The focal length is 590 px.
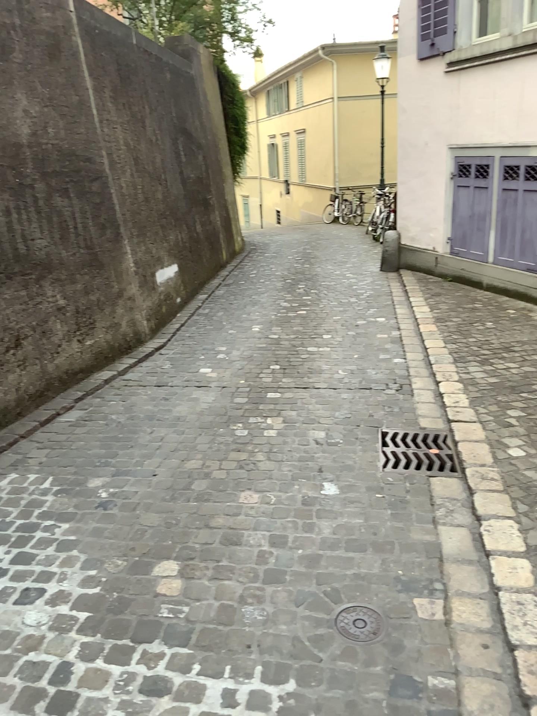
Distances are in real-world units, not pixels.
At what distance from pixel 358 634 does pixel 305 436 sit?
59.4 inches

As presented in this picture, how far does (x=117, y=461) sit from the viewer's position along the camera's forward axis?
312cm

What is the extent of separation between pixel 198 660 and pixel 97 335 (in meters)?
3.14

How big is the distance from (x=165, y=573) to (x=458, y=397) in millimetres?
2249

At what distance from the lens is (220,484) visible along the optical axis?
2.87 meters

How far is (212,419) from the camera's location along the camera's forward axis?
3.62 meters

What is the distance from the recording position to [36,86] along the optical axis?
4.00 metres

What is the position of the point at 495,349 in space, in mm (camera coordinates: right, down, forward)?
(1768, -49, 4664)

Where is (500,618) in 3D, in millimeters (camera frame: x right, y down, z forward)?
(748, 849, 1927)

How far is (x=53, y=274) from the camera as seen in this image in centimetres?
406

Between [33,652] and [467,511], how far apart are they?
1.75 meters

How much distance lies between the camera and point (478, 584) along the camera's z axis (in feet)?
6.94

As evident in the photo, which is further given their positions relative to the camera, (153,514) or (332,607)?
(153,514)

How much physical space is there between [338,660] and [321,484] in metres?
1.07

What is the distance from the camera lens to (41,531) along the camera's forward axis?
2516mm

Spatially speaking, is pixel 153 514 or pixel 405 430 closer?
pixel 153 514

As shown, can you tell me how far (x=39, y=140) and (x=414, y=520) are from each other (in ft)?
11.1

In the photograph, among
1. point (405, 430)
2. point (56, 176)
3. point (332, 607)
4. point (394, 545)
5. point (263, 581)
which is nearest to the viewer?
point (332, 607)

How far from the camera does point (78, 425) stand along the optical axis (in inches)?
142

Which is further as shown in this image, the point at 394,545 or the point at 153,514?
the point at 153,514

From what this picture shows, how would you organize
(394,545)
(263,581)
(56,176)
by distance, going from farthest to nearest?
(56,176)
(394,545)
(263,581)

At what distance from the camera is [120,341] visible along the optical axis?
191 inches

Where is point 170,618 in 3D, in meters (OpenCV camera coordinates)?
(-0.33, 0.88, 2.00)
